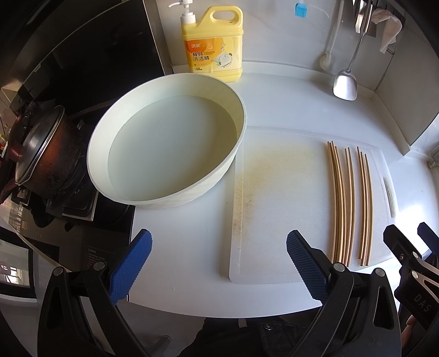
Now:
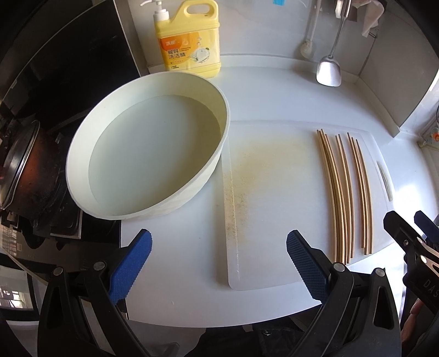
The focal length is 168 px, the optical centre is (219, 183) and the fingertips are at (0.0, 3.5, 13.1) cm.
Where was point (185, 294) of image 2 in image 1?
[187, 283]
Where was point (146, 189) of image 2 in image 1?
[161, 180]
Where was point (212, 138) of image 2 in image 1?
[228, 140]
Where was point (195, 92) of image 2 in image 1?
[215, 95]
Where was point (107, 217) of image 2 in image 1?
[123, 201]
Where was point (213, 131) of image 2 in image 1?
[230, 133]
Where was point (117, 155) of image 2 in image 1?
[138, 146]
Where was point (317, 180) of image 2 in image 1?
[322, 189]
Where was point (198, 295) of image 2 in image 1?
[200, 285]
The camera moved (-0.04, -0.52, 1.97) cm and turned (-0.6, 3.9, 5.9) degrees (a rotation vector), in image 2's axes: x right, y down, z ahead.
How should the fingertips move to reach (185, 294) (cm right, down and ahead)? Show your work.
Same point in image 1: (187, 283)
Lens distortion: too large to triangulate
Depth ≈ 19.3 cm
Right of the camera ≈ -4.7 cm
Down from the camera ≈ 15.4 cm
From the fingertips = (right, down, depth) - fingertips = (-4.7, 15.4, 19.3) - (0.0, 3.5, 13.1) = (-4.7, 11.9, 6.2) cm
Between the fingers? no
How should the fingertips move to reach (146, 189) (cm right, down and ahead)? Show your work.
Same point in image 1: (161, 180)
Lens distortion: small
Corrected for the turn = (161, 180) rotated by (0.6, -3.9, -5.9) degrees = (148, 185)
Parallax in y = 185 - 189 = -4 px, too small to triangulate
Depth ≈ 23.3 cm
Right of the camera ≈ -10.9 cm
Down from the camera ≈ 0.8 cm
From the fingertips = (right, down, depth) - fingertips = (-10.9, 0.8, 23.3) - (0.0, 3.5, 13.1) = (-10.9, -2.7, 10.2) cm
Between the fingers? no
